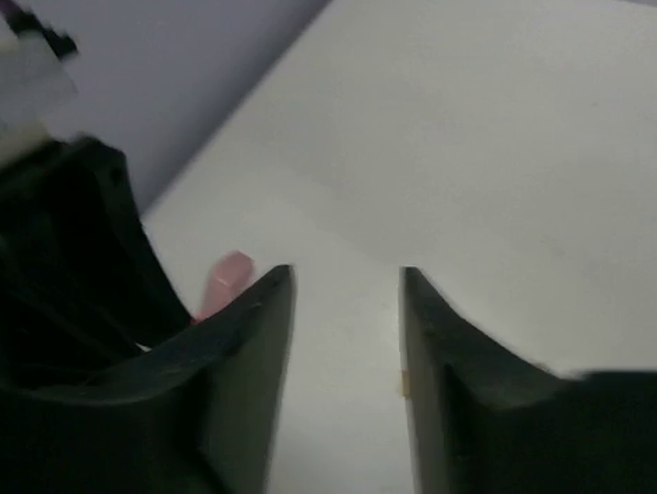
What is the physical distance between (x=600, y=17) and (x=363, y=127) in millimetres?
318

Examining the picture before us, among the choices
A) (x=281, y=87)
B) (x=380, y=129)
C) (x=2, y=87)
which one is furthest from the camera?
(x=281, y=87)

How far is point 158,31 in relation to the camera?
79.9 cm

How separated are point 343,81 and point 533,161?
1.055ft

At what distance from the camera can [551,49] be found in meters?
0.624

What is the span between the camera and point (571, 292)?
497 millimetres

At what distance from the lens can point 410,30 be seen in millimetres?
758

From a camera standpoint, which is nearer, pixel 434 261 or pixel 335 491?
pixel 335 491

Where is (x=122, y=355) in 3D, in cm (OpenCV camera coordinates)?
(-9.0, 4.7, 24.9)

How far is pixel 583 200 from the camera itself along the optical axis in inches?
20.75

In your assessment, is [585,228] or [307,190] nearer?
[585,228]

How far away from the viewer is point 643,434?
0.032 meters

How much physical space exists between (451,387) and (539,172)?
0.540 metres

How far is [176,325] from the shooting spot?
10.68 inches

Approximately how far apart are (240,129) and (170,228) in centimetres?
18.3

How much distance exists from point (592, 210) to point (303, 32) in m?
0.567

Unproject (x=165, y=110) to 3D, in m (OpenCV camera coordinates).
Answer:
(-0.255, -0.214, 0.863)

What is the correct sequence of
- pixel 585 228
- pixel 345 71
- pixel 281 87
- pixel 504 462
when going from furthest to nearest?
1. pixel 281 87
2. pixel 345 71
3. pixel 585 228
4. pixel 504 462

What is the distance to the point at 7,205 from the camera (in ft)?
0.701

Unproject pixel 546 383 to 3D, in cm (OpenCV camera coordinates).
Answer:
(2.9, 1.8, 7.3)

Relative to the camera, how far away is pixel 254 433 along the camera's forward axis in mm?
107

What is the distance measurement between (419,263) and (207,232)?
32.9 cm

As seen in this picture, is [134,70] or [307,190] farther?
[134,70]
